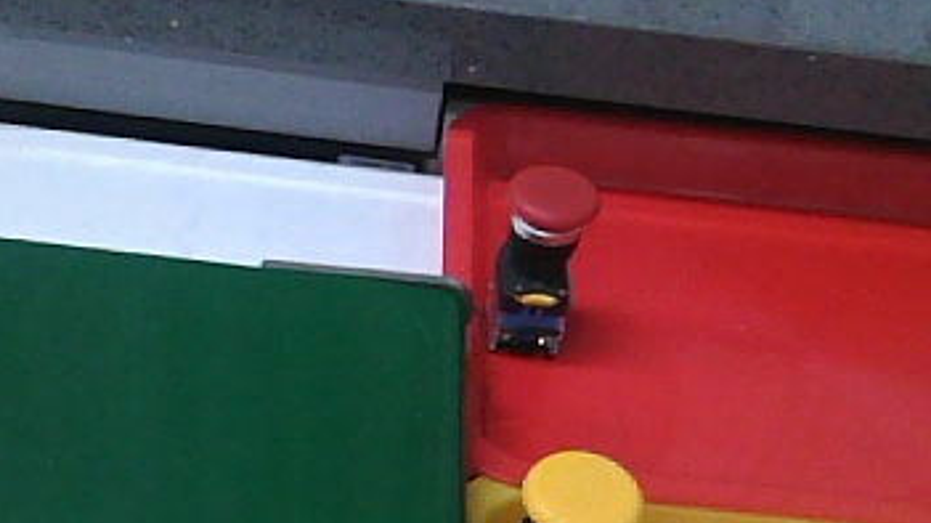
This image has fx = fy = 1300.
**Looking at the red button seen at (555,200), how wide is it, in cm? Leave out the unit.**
3.4

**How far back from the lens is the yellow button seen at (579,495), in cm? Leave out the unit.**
40.6

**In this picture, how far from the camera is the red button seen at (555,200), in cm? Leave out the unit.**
51.3

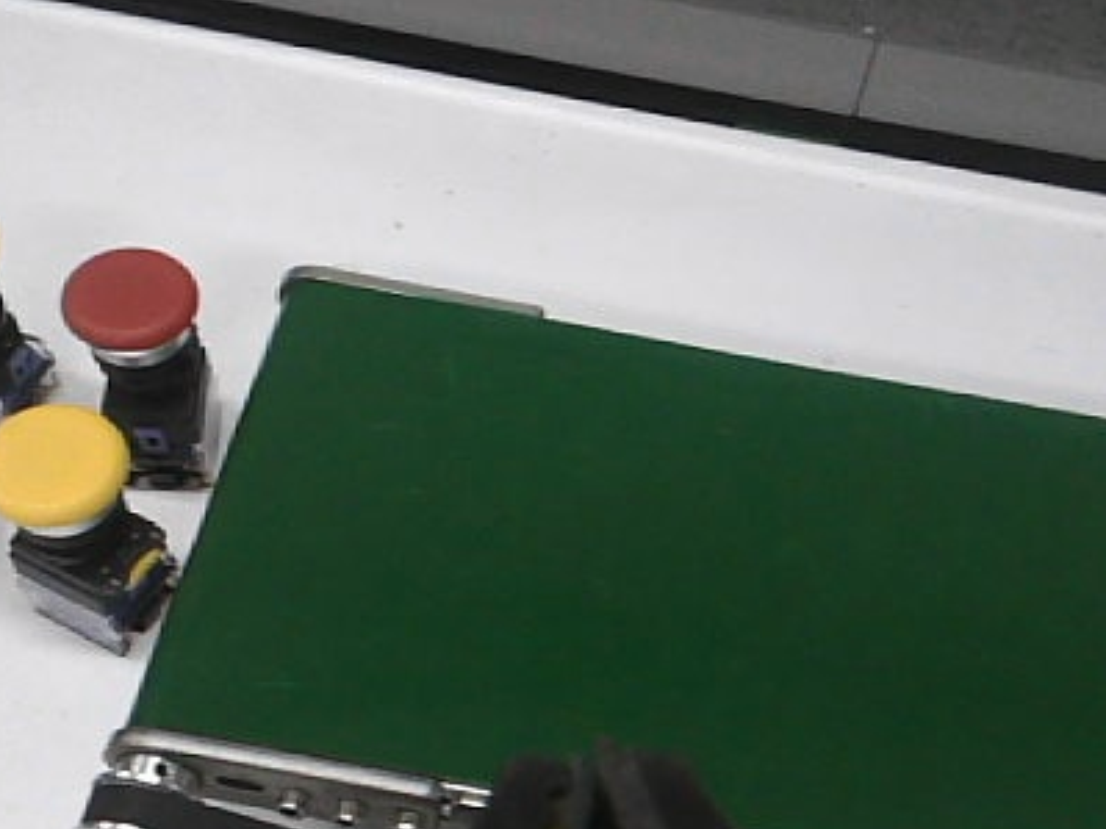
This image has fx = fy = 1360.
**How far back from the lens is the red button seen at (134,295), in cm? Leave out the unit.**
38.8

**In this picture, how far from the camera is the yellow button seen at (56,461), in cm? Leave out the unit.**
35.6

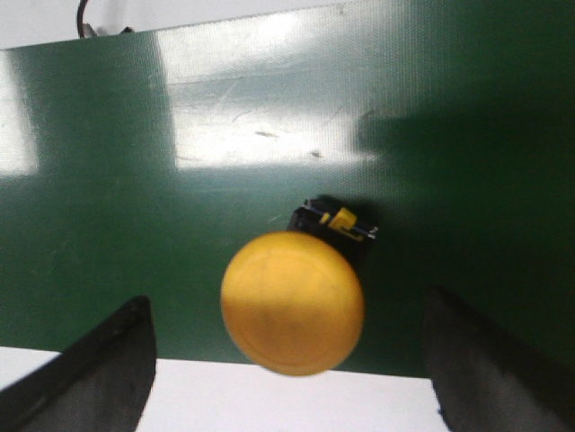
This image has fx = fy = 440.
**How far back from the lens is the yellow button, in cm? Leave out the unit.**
11.5

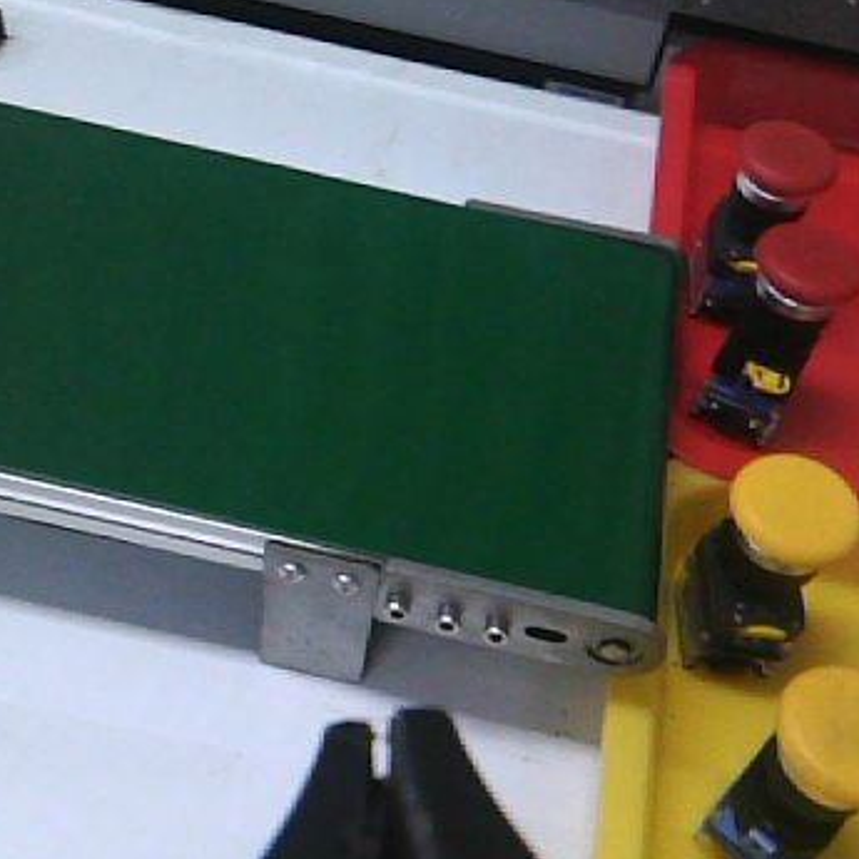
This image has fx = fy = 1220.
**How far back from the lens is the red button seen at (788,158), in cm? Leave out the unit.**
44.3

